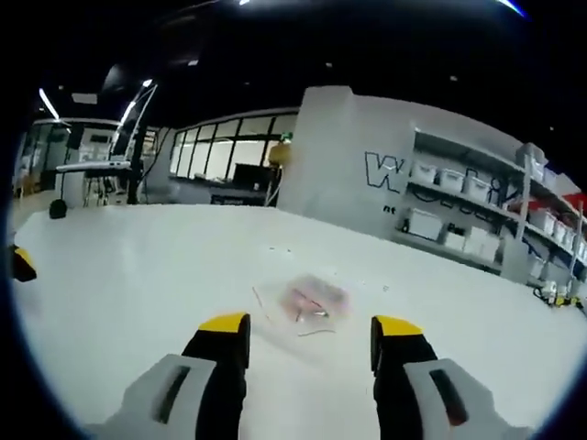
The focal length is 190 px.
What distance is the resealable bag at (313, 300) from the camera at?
23.5 cm.

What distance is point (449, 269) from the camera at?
52.1 cm.

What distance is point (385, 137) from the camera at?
233.5 cm.

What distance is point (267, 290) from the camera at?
23.5 cm.

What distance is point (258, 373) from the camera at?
10.9 cm.

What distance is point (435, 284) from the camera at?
35.9 cm.

